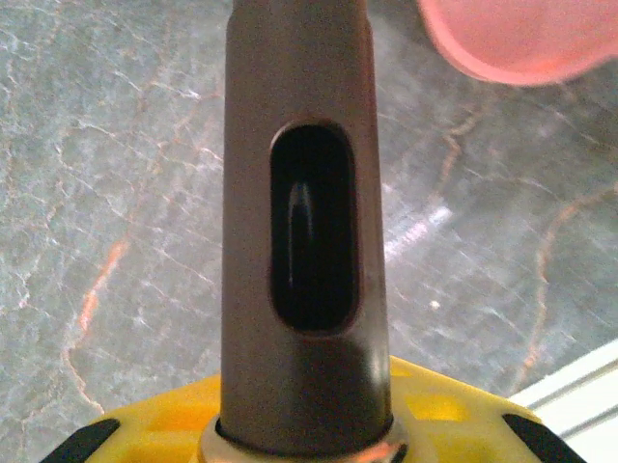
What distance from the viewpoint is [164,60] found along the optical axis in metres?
0.151

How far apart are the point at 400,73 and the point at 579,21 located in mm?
71

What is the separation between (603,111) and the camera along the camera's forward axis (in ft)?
0.519

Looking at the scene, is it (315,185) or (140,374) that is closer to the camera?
(315,185)

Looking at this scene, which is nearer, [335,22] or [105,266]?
[335,22]

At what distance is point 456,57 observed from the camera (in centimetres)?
14.8

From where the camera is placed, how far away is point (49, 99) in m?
0.155

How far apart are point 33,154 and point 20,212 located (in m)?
0.028

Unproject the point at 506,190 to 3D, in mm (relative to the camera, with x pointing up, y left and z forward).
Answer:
(19, -90, 169)

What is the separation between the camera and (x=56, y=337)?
0.629 ft

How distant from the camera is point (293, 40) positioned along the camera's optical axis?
0.179 feet

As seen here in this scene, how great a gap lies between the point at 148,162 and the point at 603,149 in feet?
0.649

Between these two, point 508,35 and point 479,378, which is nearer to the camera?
point 508,35

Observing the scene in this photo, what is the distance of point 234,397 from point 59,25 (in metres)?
0.163

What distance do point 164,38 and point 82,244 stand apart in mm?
99

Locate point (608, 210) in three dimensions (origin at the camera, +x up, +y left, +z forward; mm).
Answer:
(10, -139, 172)

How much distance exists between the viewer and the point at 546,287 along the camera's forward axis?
0.185 metres

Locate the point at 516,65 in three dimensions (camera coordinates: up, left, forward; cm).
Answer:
(6.7, -8.5, 15.1)

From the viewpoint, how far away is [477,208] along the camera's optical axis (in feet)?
0.562

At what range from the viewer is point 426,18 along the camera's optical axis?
0.147 meters

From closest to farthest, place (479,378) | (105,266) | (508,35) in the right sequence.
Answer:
(508,35), (105,266), (479,378)

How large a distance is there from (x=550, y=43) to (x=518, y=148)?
0.135ft

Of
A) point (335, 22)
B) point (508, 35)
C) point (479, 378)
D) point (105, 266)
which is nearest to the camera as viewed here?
point (335, 22)
